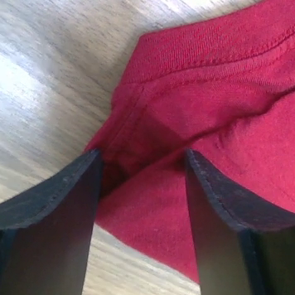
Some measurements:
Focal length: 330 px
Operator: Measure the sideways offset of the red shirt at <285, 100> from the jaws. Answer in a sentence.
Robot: Compared with the fingertips, the red shirt at <285, 100> sits off to the side by 0.066 m right.
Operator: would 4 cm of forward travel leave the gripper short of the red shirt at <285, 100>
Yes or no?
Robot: No.
